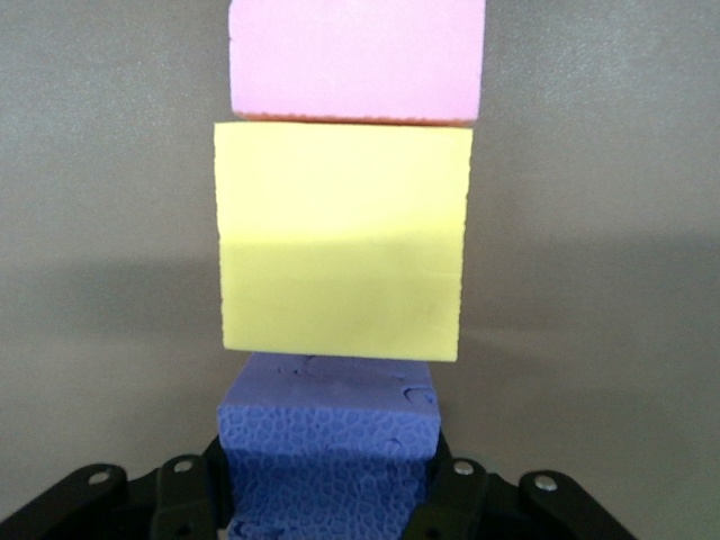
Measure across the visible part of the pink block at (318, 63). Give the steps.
True size ~ 5.9 cm
Endpoints: (230, 63), (482, 63)
Apparent size = 482 - 230 = 252 px
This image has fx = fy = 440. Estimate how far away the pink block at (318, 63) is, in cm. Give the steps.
Depth = focal length * true size / apparent size = 440 * 5.9 / 252 = 10.3 cm
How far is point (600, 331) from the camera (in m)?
0.173
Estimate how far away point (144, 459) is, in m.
0.193
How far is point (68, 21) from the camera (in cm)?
15.3
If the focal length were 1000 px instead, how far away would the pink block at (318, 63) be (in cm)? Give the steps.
Depth = focal length * true size / apparent size = 1000 * 5.9 / 252 = 23.4 cm
